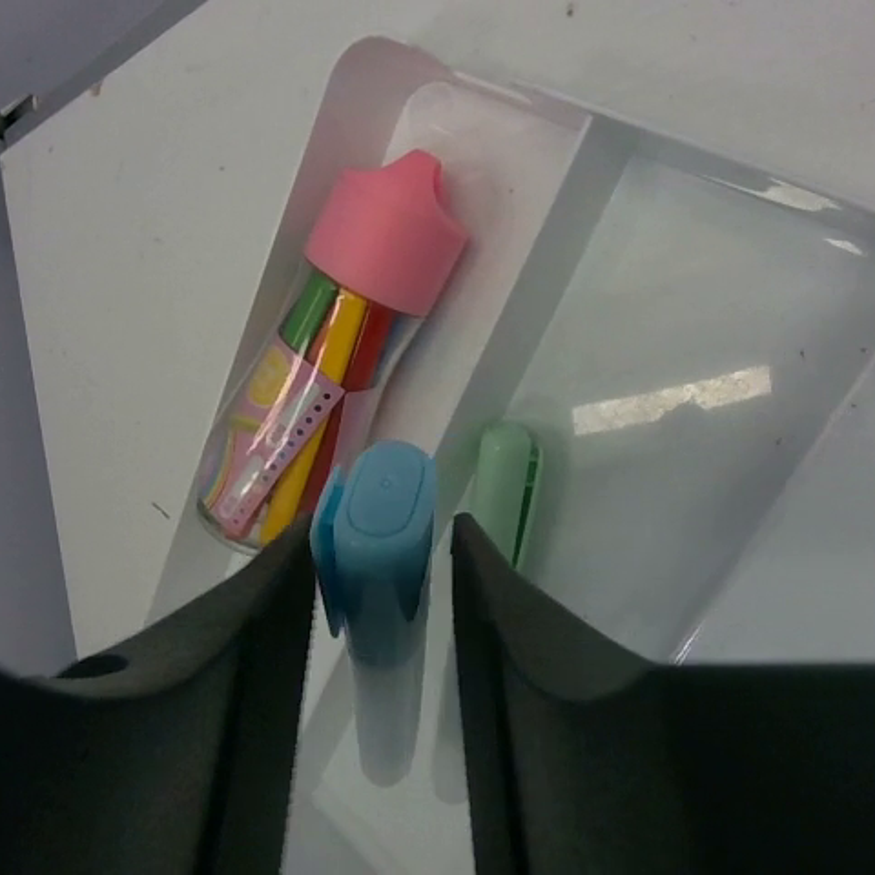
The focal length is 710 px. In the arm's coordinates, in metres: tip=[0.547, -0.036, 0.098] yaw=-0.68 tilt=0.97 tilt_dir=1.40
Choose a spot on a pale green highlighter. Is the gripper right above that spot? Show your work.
Pale green highlighter: at (505, 487)
Going straight down, the gripper lands at: (518, 524)
Gap right in the picture ≈ -0.002 m
Gap up in the picture ≈ 0.010 m
Picture right, in the arm's axes = (cos(yaw), sin(yaw)) = (cos(-0.68), sin(-0.68)) = (0.778, -0.629)
Picture up, in the arm's axes = (-sin(yaw), cos(yaw)) = (0.629, 0.778)
Move = gap right × picture right + gap up × picture up = -0.002 × (0.778, -0.629) + 0.010 × (0.629, 0.778) = (0.005, 0.009) m
Target = tip + move = (0.547, -0.036) + (0.005, 0.009) = (0.552, -0.027) m
Length of the move = √(0.005² + 0.009²) = 0.010 m
Lined up (within 0.02 m)? 0.010 < 0.02, so yes
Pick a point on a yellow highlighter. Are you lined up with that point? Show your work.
Yellow highlighter: at (339, 332)
Going straight down, the gripper lands at: (518, 524)
Gap right in the picture ≈ -0.046 m
Gap up in the picture ≈ 0.054 m
Picture right, in the arm's axes = (cos(yaw), sin(yaw)) = (cos(-0.68), sin(-0.68)) = (0.778, -0.629)
Picture up, in the arm's axes = (-sin(yaw), cos(yaw)) = (0.629, 0.778)
Move = gap right × picture right + gap up × picture up = -0.046 × (0.778, -0.629) + 0.054 × (0.629, 0.778) = (-0.002, 0.071) m
Target = tip + move = (0.547, -0.036) + (-0.002, 0.071) = (0.545, 0.035) m
Length of the move = √((-0.002)² + 0.071²) = 0.071 m
Lined up (within 0.02 m)? 0.071 ≥ 0.02, so no
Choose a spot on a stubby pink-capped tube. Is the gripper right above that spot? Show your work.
Stubby pink-capped tube: at (389, 241)
Going straight down, the gripper lands at: (518, 524)
Gap right in the picture ≈ -0.028 m
Gap up in the picture ≈ 0.078 m
Picture right, in the arm's axes = (cos(yaw), sin(yaw)) = (cos(-0.68), sin(-0.68)) = (0.778, -0.629)
Picture up, in the arm's axes = (-sin(yaw), cos(yaw)) = (0.629, 0.778)
Move = gap right × picture right + gap up × picture up = -0.028 × (0.778, -0.629) + 0.078 × (0.629, 0.778) = (0.027, 0.078) m
Target = tip + move = (0.547, -0.036) + (0.027, 0.078) = (0.574, 0.042) m
Length of the move = √(0.027² + 0.078²) = 0.083 m
Lined up (within 0.02 m)? 0.083 ≥ 0.02, so no
